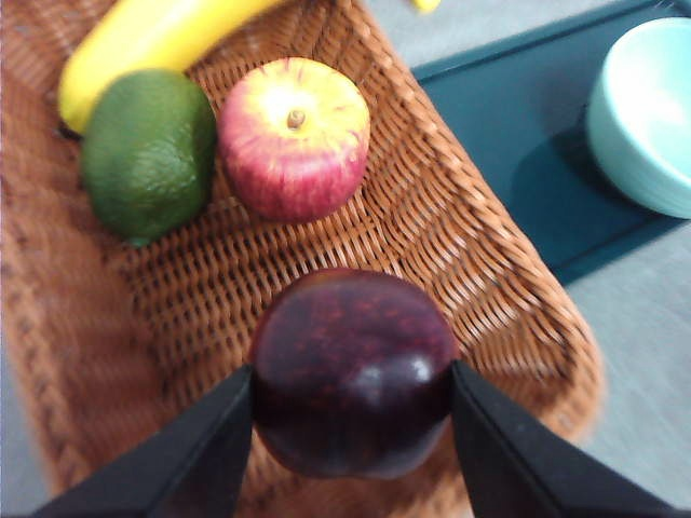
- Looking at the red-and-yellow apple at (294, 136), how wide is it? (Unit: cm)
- 6.4 centimetres.
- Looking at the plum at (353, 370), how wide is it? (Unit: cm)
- 4.6 centimetres.
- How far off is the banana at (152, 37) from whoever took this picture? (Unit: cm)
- 23.3 centimetres.
